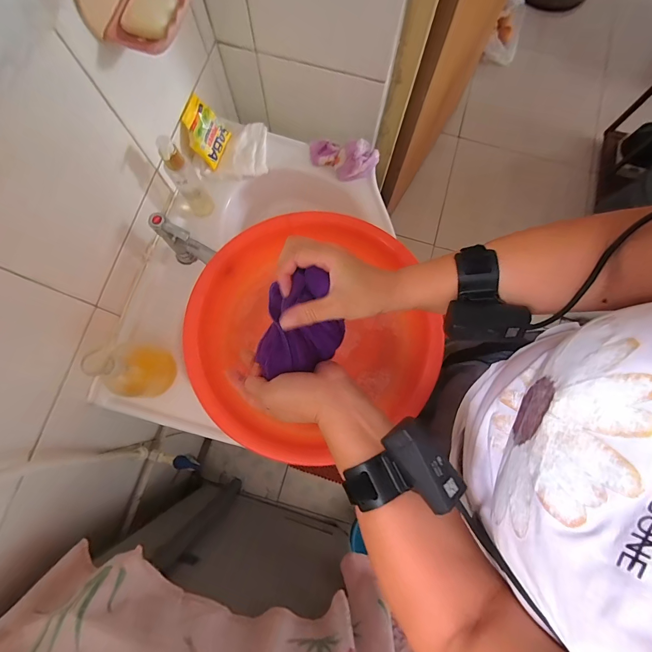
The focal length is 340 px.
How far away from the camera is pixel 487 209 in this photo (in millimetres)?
1861

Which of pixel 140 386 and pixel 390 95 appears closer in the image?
pixel 140 386

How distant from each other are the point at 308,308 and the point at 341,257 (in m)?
0.059

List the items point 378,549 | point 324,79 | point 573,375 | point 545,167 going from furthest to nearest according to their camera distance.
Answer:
point 545,167, point 324,79, point 378,549, point 573,375

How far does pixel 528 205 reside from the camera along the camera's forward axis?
5.784 ft

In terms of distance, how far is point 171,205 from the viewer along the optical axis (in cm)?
62.4

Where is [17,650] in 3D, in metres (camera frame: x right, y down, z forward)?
(-0.351, 0.369, 0.383)

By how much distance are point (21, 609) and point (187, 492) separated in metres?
0.734

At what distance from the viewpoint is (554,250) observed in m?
0.297

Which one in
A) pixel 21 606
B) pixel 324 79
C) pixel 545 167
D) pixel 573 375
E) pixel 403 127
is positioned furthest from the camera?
pixel 545 167

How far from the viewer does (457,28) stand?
138.4cm

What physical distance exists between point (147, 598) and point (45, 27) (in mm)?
695

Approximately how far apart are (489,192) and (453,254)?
1.720m

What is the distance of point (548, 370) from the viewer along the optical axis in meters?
0.259

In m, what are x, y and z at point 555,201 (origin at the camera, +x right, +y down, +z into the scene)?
(1.155, -0.625, 1.693)

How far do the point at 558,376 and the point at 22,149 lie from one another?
560mm

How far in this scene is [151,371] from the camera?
0.536 m

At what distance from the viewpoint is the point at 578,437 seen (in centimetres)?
20.9

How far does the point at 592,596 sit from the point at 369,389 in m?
0.402

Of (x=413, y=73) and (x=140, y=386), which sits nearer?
(x=140, y=386)

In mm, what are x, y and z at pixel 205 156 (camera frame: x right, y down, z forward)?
(-227, -319, 635)

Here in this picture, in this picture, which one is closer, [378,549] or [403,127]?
[378,549]

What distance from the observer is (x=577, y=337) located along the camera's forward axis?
24.9 cm
